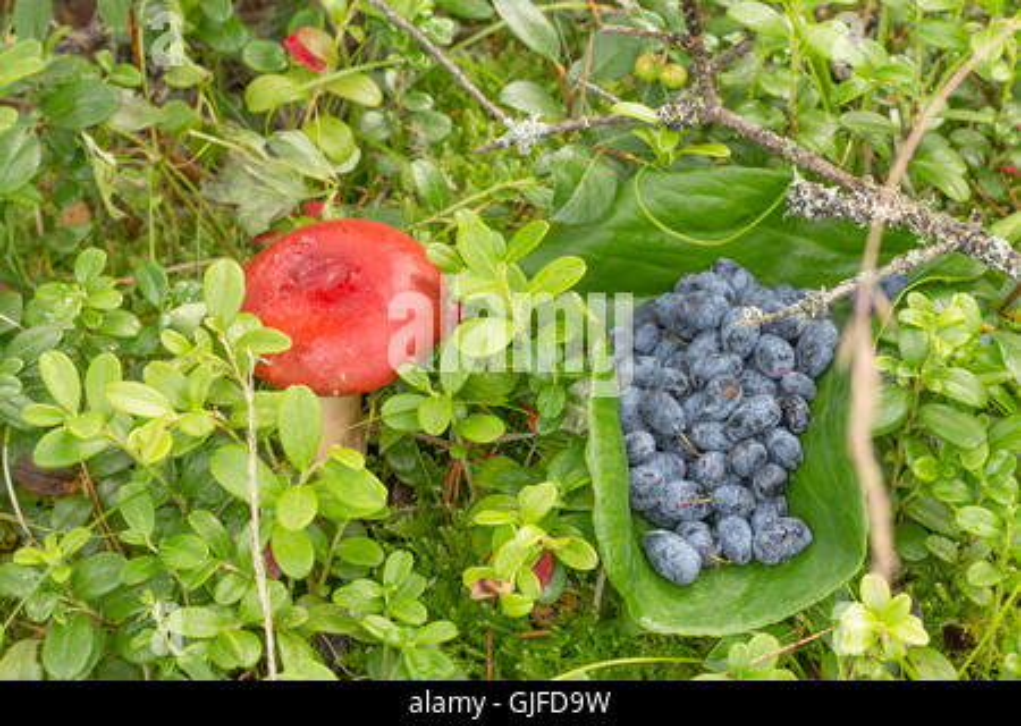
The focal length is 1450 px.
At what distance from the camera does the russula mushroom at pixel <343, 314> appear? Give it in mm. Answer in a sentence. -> In camera coordinates, the russula mushroom at pixel <343, 314> has a depth of 310 mm.
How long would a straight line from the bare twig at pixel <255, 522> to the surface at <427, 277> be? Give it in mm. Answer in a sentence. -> The real-world distance between the bare twig at pixel <255, 522> and the surface at <427, 277> is approximately 71 mm.
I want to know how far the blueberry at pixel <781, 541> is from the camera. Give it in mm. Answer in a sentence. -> In this image, the depth of the blueberry at pixel <781, 541> is roughly 304 mm.
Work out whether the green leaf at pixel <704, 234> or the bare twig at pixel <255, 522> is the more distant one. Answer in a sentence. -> Between the green leaf at pixel <704, 234> and the bare twig at pixel <255, 522>, the one lying at greater depth is the green leaf.
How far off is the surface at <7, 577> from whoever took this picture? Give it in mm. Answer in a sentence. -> The z-distance from the camera to the surface at <7, 577> is 296 mm.
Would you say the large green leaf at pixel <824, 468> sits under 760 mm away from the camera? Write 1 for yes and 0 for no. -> 1
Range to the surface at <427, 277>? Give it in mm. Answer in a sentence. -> From the viewpoint of this photo, the surface at <427, 277> is 319 mm away.
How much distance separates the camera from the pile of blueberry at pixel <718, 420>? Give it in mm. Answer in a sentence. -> The camera is separated from the pile of blueberry at pixel <718, 420> by 313 mm.
